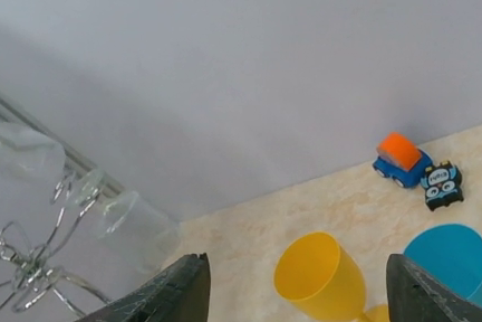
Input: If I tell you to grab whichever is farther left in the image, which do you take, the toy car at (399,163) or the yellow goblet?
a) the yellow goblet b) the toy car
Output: a) the yellow goblet
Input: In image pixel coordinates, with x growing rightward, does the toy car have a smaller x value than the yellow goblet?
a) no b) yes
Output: a) no
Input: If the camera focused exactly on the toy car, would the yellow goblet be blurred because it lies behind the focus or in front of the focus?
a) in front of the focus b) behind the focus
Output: a) in front of the focus
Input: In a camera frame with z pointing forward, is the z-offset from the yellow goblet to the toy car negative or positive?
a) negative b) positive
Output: b) positive
